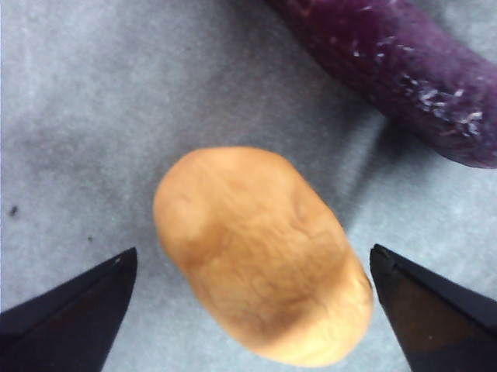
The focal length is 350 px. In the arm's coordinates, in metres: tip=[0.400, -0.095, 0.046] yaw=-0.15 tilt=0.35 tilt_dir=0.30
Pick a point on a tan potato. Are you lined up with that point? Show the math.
Tan potato: pixel (265, 256)
Where the gripper would land: (254, 257)
Offset right in the image ≈ -0.003 m
Offset up in the image ≈ 0.010 m
Image right, in the arm's axes = (cos(yaw), sin(yaw)) = (cos(-0.15), sin(-0.15)) = (0.989, -0.149)
Image up, in the arm's axes = (-sin(yaw), cos(yaw)) = (0.149, 0.989)
Move = offset right * image right + offset up * image up = -0.003 * (0.989, -0.149) + 0.010 * (0.149, 0.989) = (-0.001, 0.010) m
New position = tip + move = (0.400, -0.095) + (-0.001, 0.010) = (0.399, -0.085) m
Distance to move = sqrt((-0.001)^2 + 0.010^2) = 0.010 m
Lined up (within 0.02 m)? 0.010 < 0.02, so yes
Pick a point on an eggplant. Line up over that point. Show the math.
Eggplant: pixel (382, 46)
Where the gripper would land: (254, 257)
Offset right in the image ≈ 0.049 m
Offset up in the image ≈ 0.076 m
Image right, in the arm's axes = (cos(yaw), sin(yaw)) = (cos(-0.15), sin(-0.15)) = (0.989, -0.149)
Image up, in the arm's axes = (-sin(yaw), cos(yaw)) = (0.149, 0.989)
Move = offset right * image right + offset up * image up = 0.049 * (0.989, -0.149) + 0.076 * (0.149, 0.989) = (0.060, 0.068) m
New position = tip + move = (0.400, -0.095) + (0.060, 0.068) = (0.460, -0.027) m
Distance to move = sqrt(0.060^2 + 0.068^2) = 0.091 m
Already lined up (within 0.02 m)? 0.091 >= 0.02, so no
